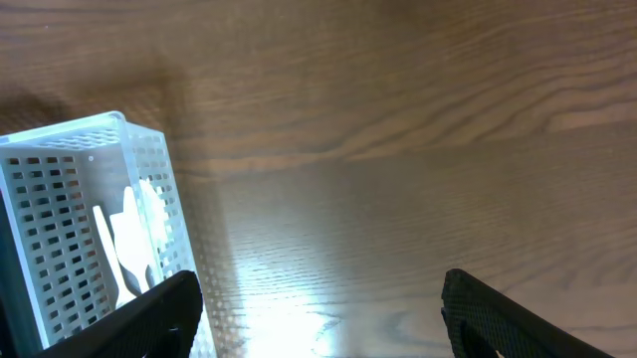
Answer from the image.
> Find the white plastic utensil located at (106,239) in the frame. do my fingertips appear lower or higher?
lower
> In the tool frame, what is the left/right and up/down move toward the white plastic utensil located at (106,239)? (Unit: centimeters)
left: 23.8 / down: 14.3
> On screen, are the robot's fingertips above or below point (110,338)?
above
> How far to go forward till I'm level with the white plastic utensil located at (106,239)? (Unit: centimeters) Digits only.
22.8
